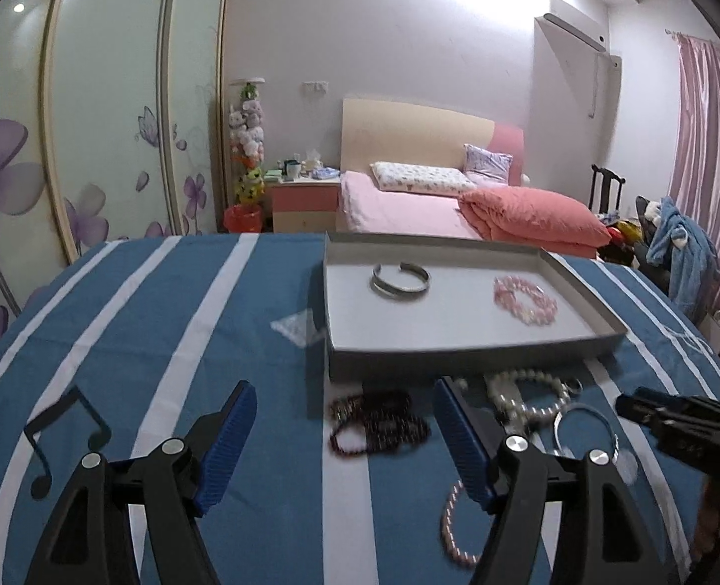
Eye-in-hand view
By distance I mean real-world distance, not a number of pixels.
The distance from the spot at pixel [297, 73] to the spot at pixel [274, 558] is 93 inches.
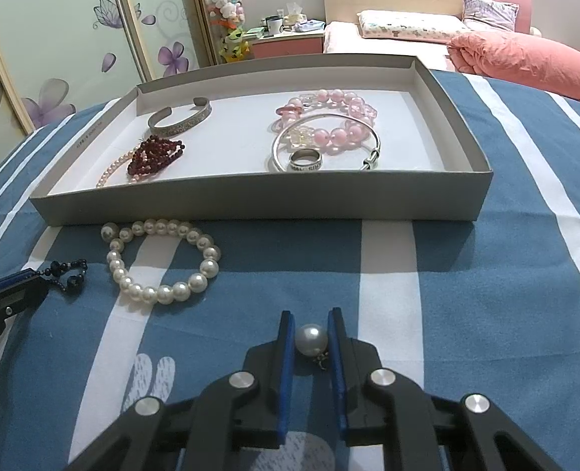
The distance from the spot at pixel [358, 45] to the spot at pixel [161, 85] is 53 inches.
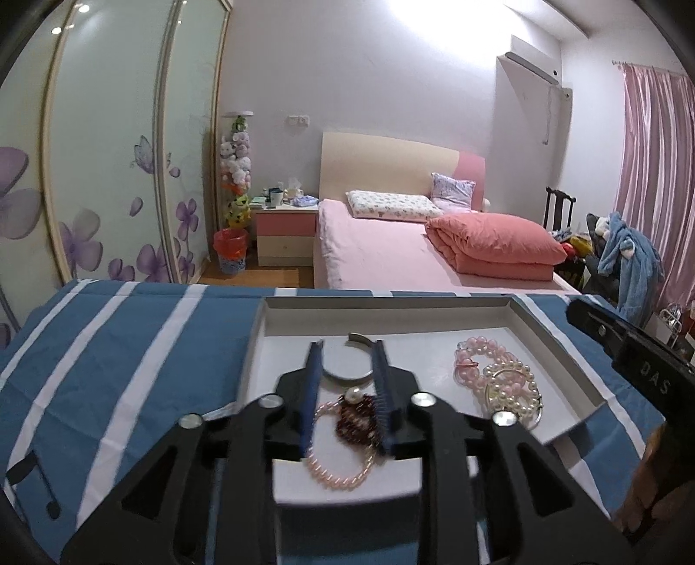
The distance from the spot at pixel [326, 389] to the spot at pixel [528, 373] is 8 inches.
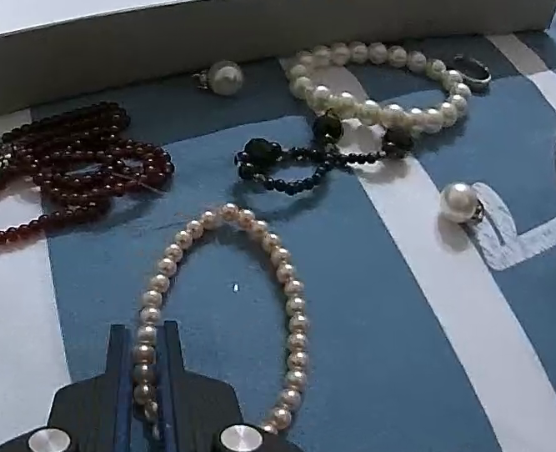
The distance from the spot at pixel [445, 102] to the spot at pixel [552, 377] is 4 inches.
